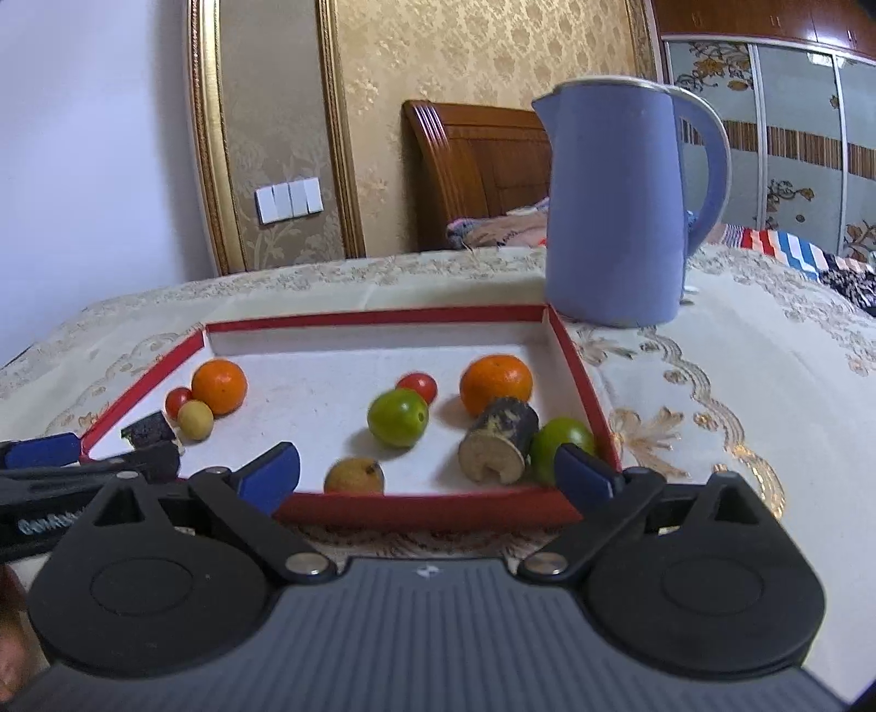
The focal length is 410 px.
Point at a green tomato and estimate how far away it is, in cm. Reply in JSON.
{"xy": [397, 414], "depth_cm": 22.0}
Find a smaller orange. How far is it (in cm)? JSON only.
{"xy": [217, 382], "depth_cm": 26.6}
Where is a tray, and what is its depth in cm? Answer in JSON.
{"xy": [315, 372], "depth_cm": 32.3}
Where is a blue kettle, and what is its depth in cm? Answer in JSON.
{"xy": [622, 241], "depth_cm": 32.6}
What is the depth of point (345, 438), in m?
0.245
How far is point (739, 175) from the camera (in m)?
2.341
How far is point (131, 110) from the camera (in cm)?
68.3
